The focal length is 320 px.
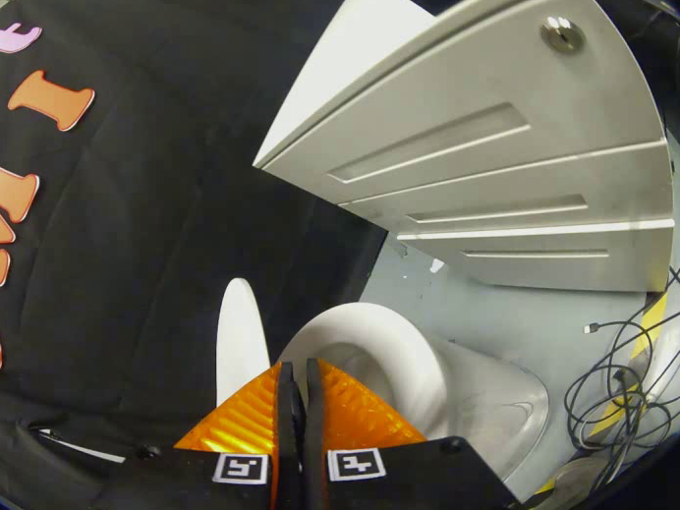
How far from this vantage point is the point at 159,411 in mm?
1070

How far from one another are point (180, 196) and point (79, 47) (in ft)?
2.385

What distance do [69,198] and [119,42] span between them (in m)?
0.608

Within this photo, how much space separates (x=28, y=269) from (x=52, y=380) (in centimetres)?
53.0

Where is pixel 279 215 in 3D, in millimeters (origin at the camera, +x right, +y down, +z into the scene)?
(-201, -150, 1055)

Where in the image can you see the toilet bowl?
[408,362]

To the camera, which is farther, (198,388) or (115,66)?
(198,388)

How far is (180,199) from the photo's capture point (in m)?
0.871

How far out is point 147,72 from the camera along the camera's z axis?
0.706 meters

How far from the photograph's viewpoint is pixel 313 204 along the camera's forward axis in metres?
1.112

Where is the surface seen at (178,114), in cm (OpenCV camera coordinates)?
(-48.0, -48.8, 79.8)

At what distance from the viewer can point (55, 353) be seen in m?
0.746

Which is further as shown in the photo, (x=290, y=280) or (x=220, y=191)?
(x=290, y=280)

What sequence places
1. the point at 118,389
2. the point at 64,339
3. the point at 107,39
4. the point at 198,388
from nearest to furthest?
the point at 107,39, the point at 64,339, the point at 118,389, the point at 198,388

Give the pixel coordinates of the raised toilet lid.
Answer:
[241, 342]

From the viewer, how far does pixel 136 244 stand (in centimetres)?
83.0

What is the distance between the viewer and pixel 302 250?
3.729 ft

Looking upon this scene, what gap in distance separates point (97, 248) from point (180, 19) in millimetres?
921

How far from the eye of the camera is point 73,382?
80.9 cm
